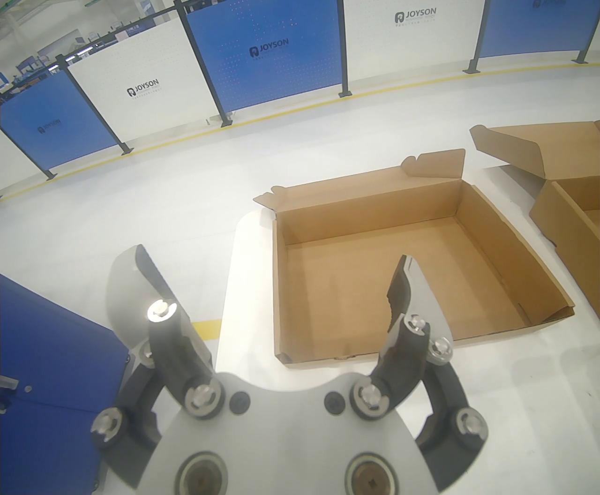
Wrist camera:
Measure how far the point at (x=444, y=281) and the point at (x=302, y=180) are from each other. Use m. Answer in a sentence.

The segment joining the point at (x=444, y=281) and the point at (x=302, y=180) has a length of 1.669 m.

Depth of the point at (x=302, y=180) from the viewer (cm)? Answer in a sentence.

In this image, the depth of the point at (x=302, y=180) is roughly 186.4 cm.

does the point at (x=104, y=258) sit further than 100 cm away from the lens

Yes.

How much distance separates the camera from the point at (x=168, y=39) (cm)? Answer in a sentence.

In camera coordinates, the point at (x=168, y=39) has a depth of 226.5 cm.

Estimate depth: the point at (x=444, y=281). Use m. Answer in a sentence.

Measured from the camera, the point at (x=444, y=281) is 0.315 m away.

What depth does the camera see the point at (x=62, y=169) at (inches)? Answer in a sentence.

The point at (x=62, y=169) sits 134.6 in from the camera.

